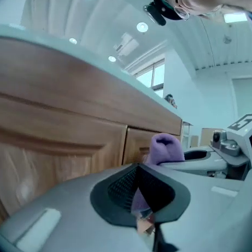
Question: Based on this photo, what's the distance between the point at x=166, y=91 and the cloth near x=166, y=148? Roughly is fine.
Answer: approx 135 inches

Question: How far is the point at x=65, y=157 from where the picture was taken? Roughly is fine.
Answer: Depth: 4 inches.

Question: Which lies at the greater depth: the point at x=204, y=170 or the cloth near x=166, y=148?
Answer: The cloth near x=166, y=148 is more distant.

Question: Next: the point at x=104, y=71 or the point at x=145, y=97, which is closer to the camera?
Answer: The point at x=104, y=71 is nearer the lens.

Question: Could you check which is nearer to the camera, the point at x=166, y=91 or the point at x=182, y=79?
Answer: The point at x=182, y=79 is nearer.

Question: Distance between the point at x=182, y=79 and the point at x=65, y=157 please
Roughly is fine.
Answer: Estimated: 140 inches.

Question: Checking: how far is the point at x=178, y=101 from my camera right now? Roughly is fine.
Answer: Estimated at 97 inches.

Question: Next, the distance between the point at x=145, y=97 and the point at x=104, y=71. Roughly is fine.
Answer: Estimated: 4 inches.

